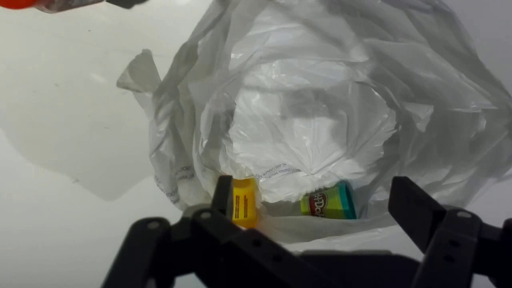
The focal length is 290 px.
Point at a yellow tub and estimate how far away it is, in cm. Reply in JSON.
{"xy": [245, 204], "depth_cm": 32.4}
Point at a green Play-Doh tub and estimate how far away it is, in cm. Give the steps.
Pixel: (330, 202)
Edge pixels: (300, 208), (352, 199)
Apparent size = sqrt((352 - 300)^2 + (208 - 199)^2) = 53 px
Physical size: about 6.0 cm
Depth = focal length * physical size / apparent size = 290 * 6.0 / 53 = 32.8 cm
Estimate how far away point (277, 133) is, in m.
0.309
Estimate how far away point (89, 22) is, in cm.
27.0
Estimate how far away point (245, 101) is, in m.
0.292
